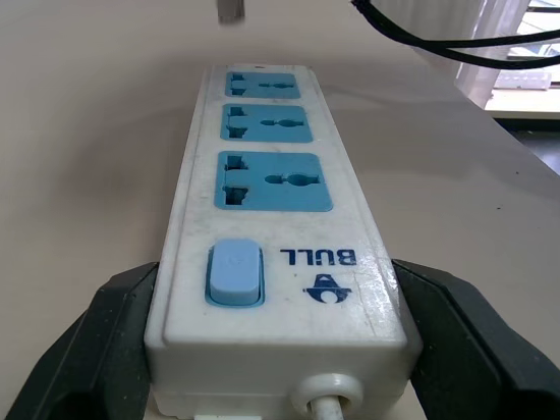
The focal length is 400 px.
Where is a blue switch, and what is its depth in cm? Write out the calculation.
Position in the image: (235, 274)
Edge pixels: (208, 272), (262, 272)
Apparent size = 262 - 208 = 54 px
True size ~ 1.2 cm
Distance from the camera = focal length * true size / apparent size = 400 * 1.2 / 54 = 8.9 cm
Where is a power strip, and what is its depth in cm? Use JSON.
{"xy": [280, 311], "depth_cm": 8.5}
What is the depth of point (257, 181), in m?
0.123
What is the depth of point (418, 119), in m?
0.243
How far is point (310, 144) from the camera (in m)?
0.144
